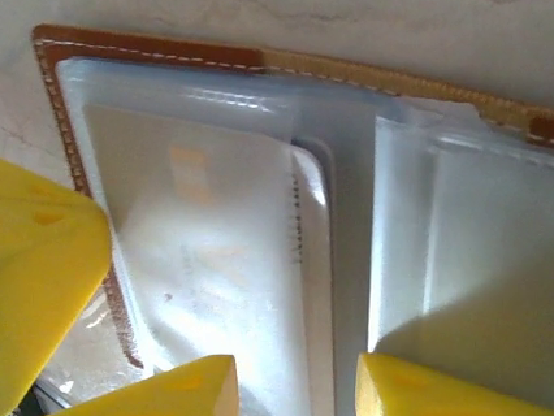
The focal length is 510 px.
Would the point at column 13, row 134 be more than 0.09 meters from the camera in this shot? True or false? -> True.
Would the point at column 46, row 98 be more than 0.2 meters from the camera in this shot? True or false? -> False.
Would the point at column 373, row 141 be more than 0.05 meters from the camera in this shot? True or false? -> True.
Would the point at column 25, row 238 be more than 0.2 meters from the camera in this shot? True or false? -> False.
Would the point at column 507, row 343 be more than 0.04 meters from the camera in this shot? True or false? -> True.
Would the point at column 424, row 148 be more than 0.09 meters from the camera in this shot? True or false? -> False.
